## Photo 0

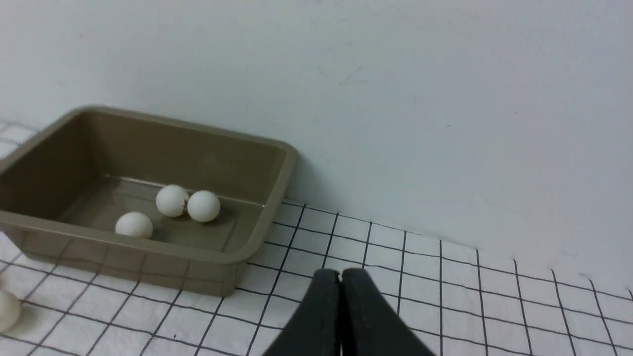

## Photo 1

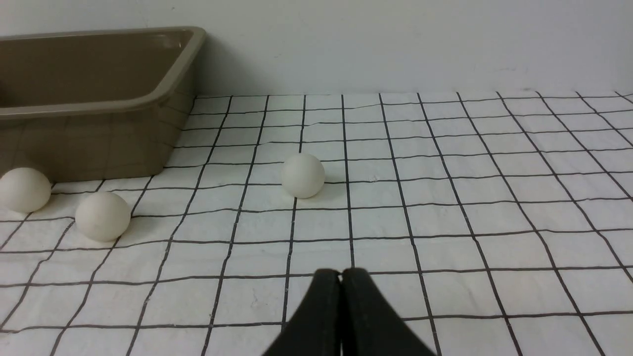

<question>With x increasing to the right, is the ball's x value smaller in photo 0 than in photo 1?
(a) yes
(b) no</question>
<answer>a</answer>
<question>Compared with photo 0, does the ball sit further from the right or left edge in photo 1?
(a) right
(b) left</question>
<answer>b</answer>
